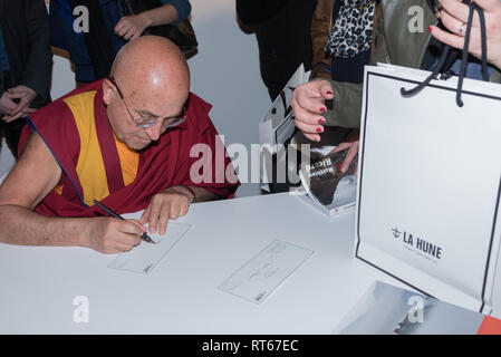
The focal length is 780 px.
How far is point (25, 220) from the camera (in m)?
1.434
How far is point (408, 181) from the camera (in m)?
1.180
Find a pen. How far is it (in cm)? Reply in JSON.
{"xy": [121, 218], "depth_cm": 145.4}
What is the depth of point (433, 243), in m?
1.181
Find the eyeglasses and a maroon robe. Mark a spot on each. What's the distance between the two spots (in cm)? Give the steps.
Eyeglasses: at (148, 121), depth ≈ 152.9 cm
Maroon robe: at (151, 163), depth ≈ 167.2 cm
Offset across the image ≈ 8.1 cm
Depth offset = 167.2 - 152.9 = 14.3 cm
Distance = √(offset across the image² + depth offset²) = √(8.1² + 14.3²) = 16.4 cm
